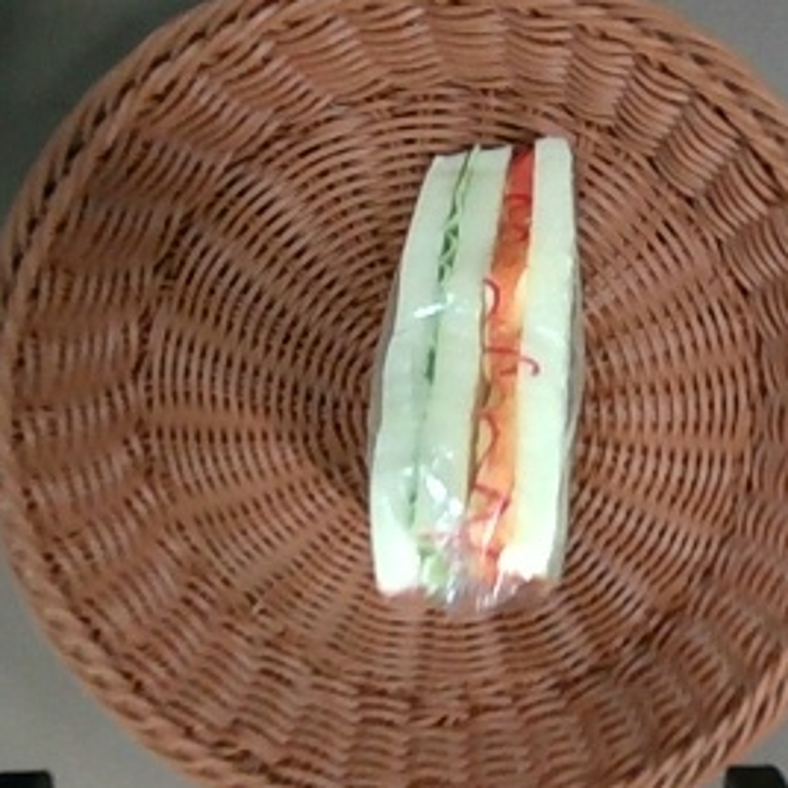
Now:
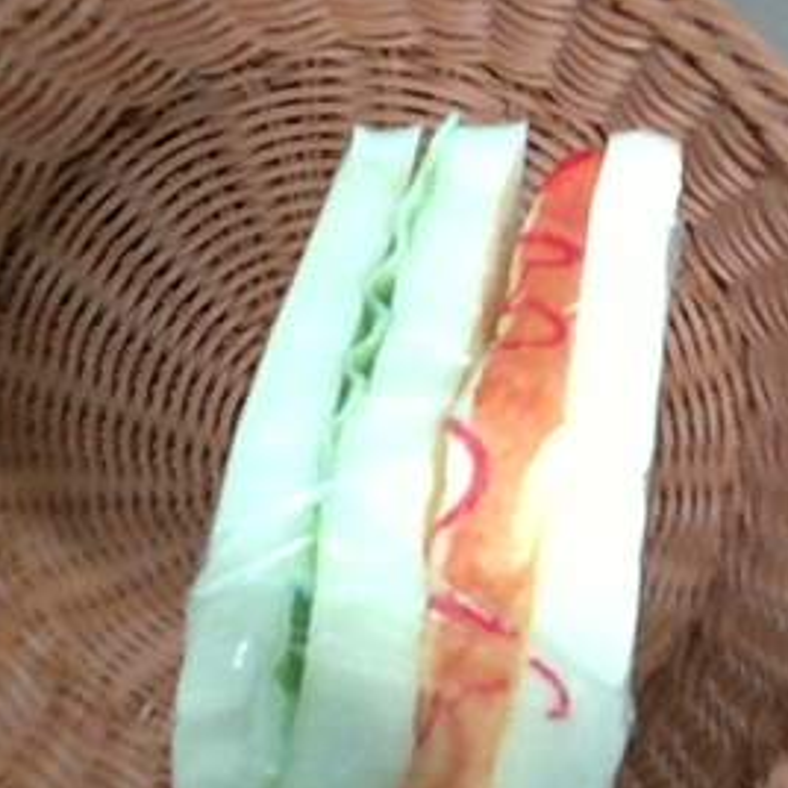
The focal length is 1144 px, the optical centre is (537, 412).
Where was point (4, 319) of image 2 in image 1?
[174, 284]
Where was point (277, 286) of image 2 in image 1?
[387, 270]
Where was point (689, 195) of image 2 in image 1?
[719, 217]
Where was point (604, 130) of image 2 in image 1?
[652, 161]
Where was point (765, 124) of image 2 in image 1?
[776, 165]
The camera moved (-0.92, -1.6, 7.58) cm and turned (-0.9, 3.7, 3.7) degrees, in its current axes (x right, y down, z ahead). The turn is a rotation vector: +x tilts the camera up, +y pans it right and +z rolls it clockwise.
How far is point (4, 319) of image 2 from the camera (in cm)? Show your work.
Same point in image 1: (174, 284)
Lens distortion: small
Corrected for the turn = (174, 284) rotated by (0.9, -3.7, -3.7) degrees = (82, 289)
Disparity in x = 82 − 4 = 78 px
Pixels from centre = 82 − 537 = -455 px
Depth = (focal length × move right − pixels from centre × move ahead) ÷ disparity = (1144 × (-0.92) − (-455) × 7.58) ÷ 78 = (-1052.48 − (-3448.9)) ÷ 78 = 2396.42 ÷ 78 = 30.7 cm
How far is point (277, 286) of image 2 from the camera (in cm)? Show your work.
Same point in image 1: (387, 270)
Lens distortion: small
Corrected for the turn = (387, 270) rotated by (0.9, -3.7, -3.7) degrees = (301, 263)
Disparity in x = 301 − 277 = 24 px
Pixels from centre = 301 − 537 = -236 px
Depth = (focal length × move right − pixels from centre × move ahead) ÷ disparity = (1144 × (-0.92) − (-236) × 7.58) ÷ 24 = (-1052.48 − (-1788.88)) ÷ 24 = 736.4 ÷ 24 = 30.7 cm
